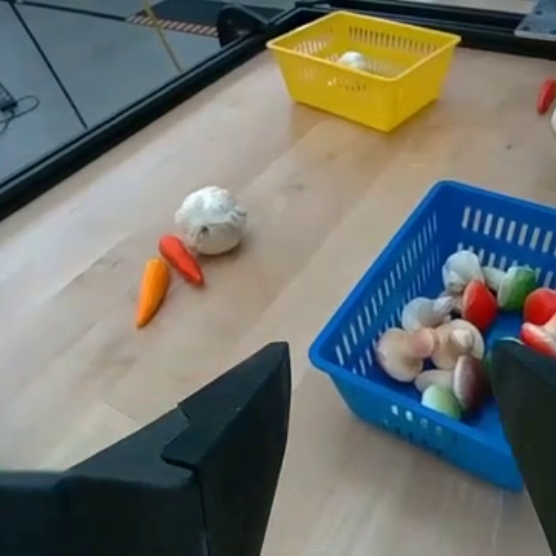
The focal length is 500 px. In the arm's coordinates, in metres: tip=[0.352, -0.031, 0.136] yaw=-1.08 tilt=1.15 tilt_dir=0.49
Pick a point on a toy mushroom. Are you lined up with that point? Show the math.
Toy mushroom: pixel (405, 348)
Going straight down, the gripper lands: below the picture
Offset right in the picture ≈ 0.021 m
Offset up in the picture ≈ 0.098 m
Picture right, in the arm's axes = (cos(yaw), sin(yaw)) = (cos(-1.08), sin(-1.08)) = (0.471, -0.882)
Picture up, in the arm's axes = (-sin(yaw), cos(yaw)) = (0.882, 0.471)
Move = offset right × picture right + offset up × picture up = 0.021 × (0.471, -0.882) + 0.098 × (0.882, 0.471) = (0.096, 0.028) m
Target = tip + move = (0.352, -0.031) + (0.096, 0.028) = (0.448, -0.003) m
Distance to move = √(0.096² + 0.028²) = 0.100 m
Lined up (within 0.02 m)? 0.100 ≥ 0.02, so no
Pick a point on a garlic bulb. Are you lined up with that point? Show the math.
Garlic bulb: pixel (209, 218)
Going straight down, the gripper lands: below the picture
Offset right in the picture ≈ -0.100 m
Offset up in the picture ≈ 0.202 m
Picture right, in the arm's axes = (cos(yaw), sin(yaw)) = (cos(-1.08), sin(-1.08)) = (0.471, -0.882)
Picture up, in the arm's axes = (-sin(yaw), cos(yaw)) = (0.882, 0.471)
Move = offset right × picture right + offset up × picture up = -0.100 × (0.471, -0.882) + 0.202 × (0.882, 0.471) = (0.131, 0.183) m
Target = tip + move = (0.352, -0.031) + (0.131, 0.183) = (0.483, 0.152) m
Distance to move = √(0.131² + 0.183²) = 0.225 m
Lined up (within 0.02 m)? 0.225 ≥ 0.02, so no
